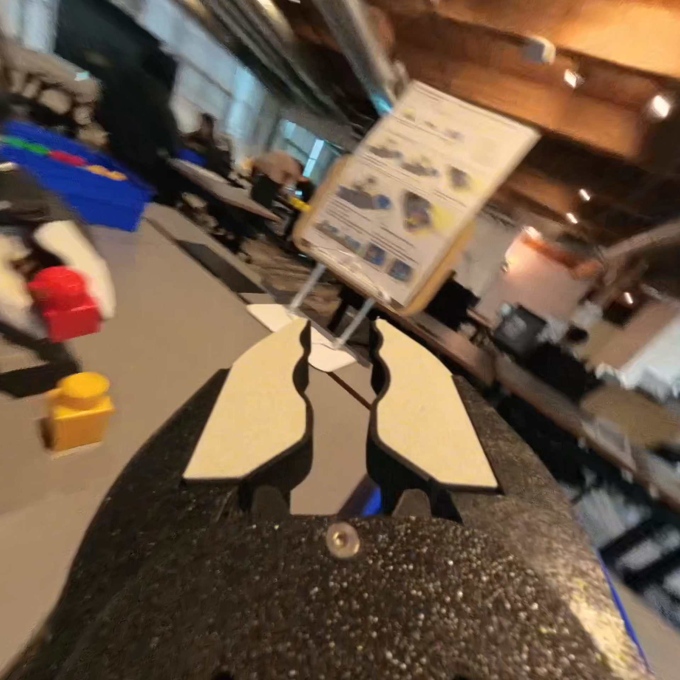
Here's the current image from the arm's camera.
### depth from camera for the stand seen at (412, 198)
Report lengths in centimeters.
57.1 cm, roughly.

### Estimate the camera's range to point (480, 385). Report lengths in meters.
Around 2.111 m.

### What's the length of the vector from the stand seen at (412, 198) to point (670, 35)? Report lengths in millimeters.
Just about 3422 mm.

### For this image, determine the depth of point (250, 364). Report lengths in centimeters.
About 9.4 cm from the camera.

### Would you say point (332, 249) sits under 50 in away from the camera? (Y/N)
Y

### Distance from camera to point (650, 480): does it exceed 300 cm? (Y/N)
N

